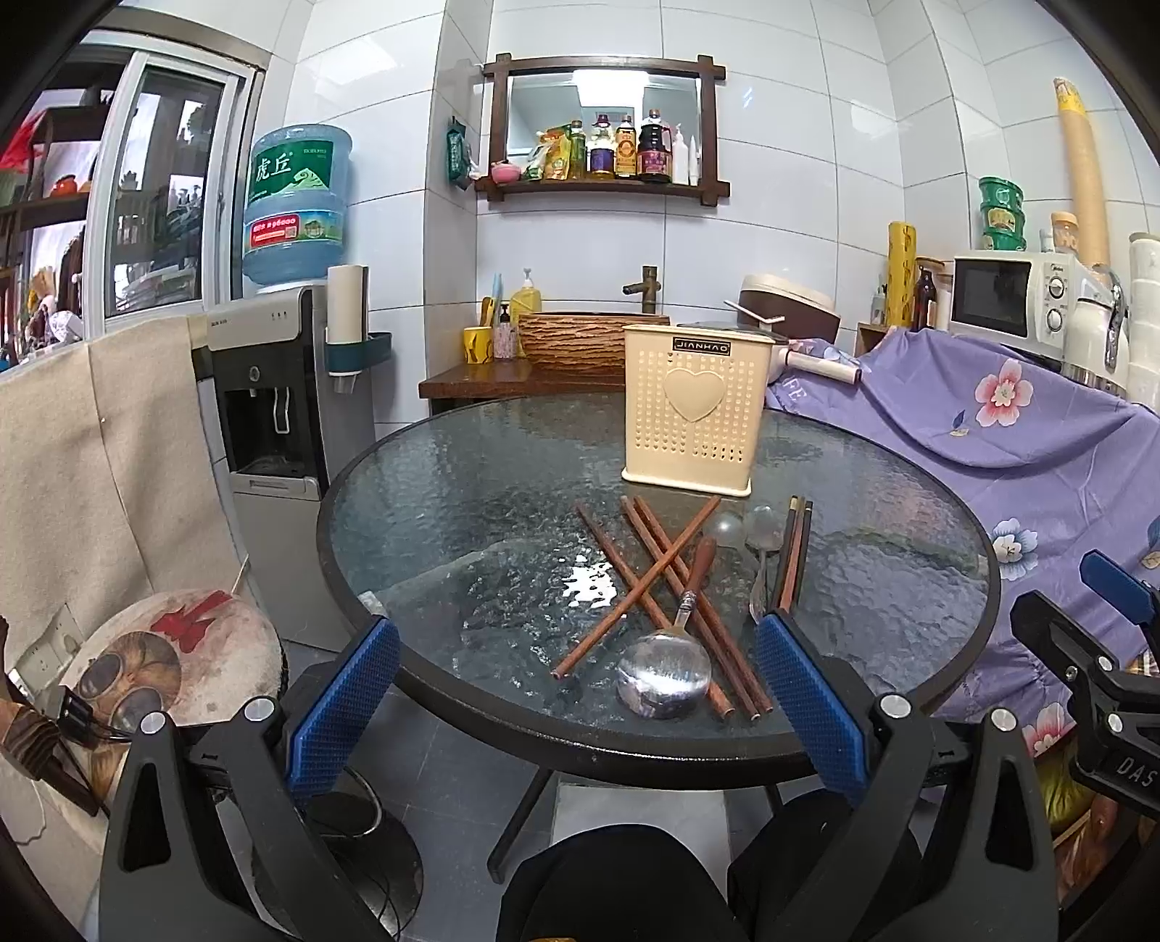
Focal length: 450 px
I'm trying to figure out if the dark wooden handle at 702,561 or the cream perforated utensil holder is closer to the camera. Which? the dark wooden handle
Please work out how wide the cream perforated utensil holder is. 5 inches
I'm wondering how far the cream perforated utensil holder at 694,384 is from the dark wooden handle at 702,561. 7 inches
